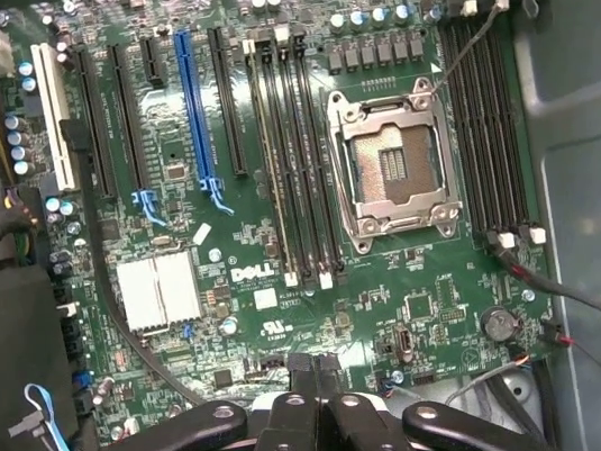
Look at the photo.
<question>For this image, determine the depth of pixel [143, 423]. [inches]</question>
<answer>Around 10.8 inches.</answer>
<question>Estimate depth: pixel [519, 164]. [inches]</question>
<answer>Around 11.3 inches.</answer>
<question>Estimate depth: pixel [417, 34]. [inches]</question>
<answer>Around 11.2 inches.</answer>
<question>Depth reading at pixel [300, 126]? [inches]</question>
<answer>Around 10.9 inches.</answer>
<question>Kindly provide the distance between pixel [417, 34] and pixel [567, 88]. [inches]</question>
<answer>Around 3.7 inches.</answer>
